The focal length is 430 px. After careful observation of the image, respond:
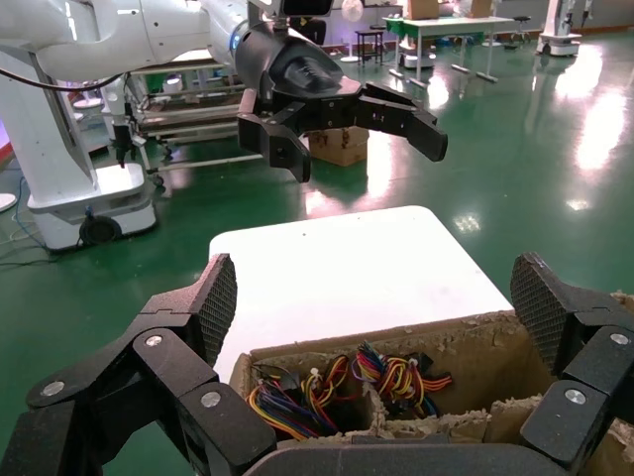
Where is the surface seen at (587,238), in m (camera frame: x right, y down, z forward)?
(1.135, 0.002, 1.732)

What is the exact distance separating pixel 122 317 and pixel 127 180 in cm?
67.2

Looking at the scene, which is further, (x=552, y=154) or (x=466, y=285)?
(x=552, y=154)

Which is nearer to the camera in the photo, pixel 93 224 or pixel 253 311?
pixel 253 311

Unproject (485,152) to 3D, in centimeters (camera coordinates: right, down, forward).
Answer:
(98.8, -50.1, 246.9)

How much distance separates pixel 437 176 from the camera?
7.417 feet

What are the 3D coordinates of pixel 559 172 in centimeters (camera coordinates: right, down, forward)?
(129.1, -35.1, 221.9)

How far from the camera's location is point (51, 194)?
1.888 metres

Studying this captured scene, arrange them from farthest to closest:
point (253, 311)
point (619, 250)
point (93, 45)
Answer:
point (619, 250)
point (253, 311)
point (93, 45)

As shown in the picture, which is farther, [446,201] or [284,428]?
[446,201]

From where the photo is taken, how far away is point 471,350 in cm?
40.9

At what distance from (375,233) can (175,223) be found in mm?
1386

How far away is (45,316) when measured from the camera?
168.2 centimetres

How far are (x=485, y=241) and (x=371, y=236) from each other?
3.063ft

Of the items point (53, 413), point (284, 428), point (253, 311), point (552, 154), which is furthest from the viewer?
point (552, 154)

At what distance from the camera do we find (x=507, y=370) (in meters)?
0.426

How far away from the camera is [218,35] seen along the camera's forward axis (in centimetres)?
43.8

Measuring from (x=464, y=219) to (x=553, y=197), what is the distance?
0.503 meters

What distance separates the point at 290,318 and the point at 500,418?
1.615ft

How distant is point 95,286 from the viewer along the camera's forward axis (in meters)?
1.813

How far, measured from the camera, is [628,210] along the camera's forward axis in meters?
1.887

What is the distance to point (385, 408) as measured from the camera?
0.353 meters

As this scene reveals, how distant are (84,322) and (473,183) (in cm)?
183.7
